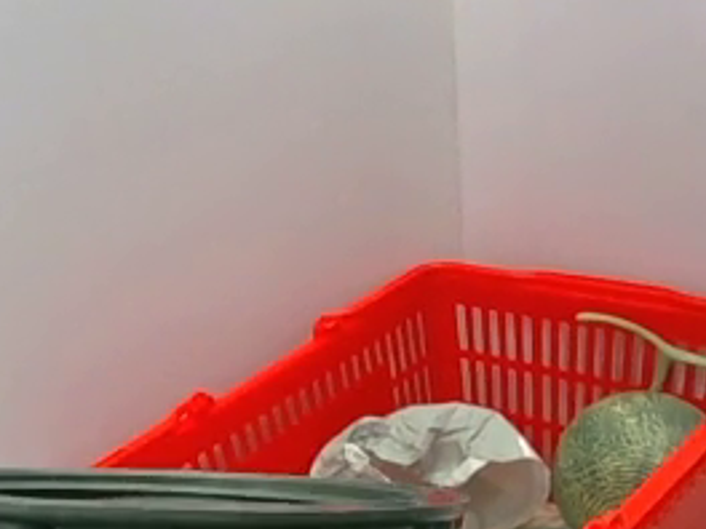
Prompt: Estimate the true distance between the spot at pixel (279, 458) and the spot at pixel (664, 25). Tell me briefly.
Response: Close to 40.9cm.

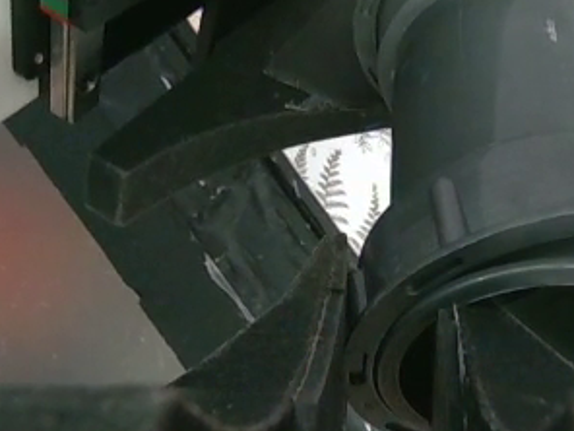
Prompt: Estimate the true distance between the spot at pixel (191, 146) and the spot at pixel (64, 94). Tell me briefly.
Response: Close to 2.9cm.

